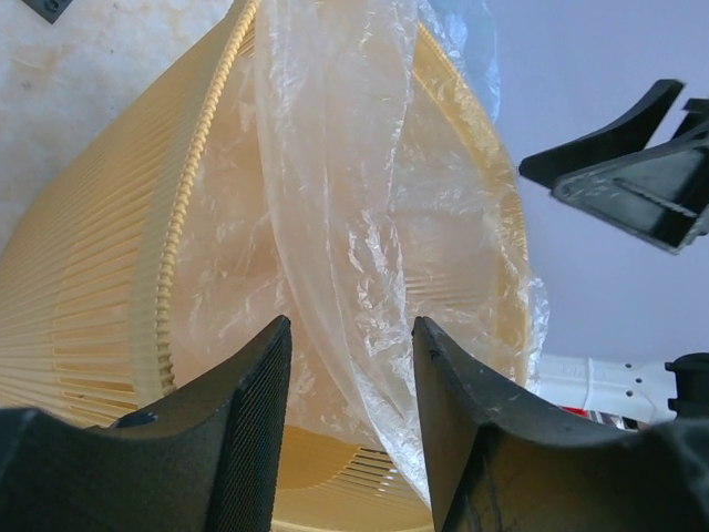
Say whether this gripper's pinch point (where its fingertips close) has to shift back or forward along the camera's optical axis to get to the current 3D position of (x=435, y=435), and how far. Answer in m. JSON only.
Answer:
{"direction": "back", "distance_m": 0.047}

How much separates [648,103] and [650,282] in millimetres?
554

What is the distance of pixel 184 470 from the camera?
0.172 ft

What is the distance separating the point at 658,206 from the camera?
281 millimetres

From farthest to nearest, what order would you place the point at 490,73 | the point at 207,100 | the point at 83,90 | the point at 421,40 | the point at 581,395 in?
1. the point at 490,73
2. the point at 581,395
3. the point at 83,90
4. the point at 421,40
5. the point at 207,100

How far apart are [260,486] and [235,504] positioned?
0.066 ft

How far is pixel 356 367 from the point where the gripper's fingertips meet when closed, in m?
0.02

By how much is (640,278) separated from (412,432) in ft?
2.52

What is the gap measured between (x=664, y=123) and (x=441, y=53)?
185 mm

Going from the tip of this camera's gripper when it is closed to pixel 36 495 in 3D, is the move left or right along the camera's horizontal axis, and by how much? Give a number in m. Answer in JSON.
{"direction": "left", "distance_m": 0.022}

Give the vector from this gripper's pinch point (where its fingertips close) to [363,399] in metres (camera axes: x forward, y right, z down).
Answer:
(0.017, 0.004, 0.027)

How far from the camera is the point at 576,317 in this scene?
87.5 centimetres

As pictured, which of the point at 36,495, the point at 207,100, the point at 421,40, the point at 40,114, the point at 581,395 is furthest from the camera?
the point at 581,395

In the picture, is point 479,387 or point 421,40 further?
point 421,40

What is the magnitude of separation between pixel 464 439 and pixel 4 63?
0.45m

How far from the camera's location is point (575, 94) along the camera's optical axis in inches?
28.63

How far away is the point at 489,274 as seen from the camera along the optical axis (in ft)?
1.05

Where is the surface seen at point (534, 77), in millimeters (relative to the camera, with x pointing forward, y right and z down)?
(747, 282, -296)

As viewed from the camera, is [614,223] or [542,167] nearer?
[614,223]

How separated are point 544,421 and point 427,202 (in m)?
0.26

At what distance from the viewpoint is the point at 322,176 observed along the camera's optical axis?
0.16 m

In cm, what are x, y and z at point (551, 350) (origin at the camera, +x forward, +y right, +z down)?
(92.8, 38.2, 16.5)

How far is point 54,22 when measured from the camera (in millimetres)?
399

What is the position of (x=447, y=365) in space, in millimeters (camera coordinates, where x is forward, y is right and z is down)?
(104, 20, 22)

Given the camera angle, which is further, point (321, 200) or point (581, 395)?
point (581, 395)

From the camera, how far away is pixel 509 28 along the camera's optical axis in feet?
2.42

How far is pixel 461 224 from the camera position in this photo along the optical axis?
0.33 m
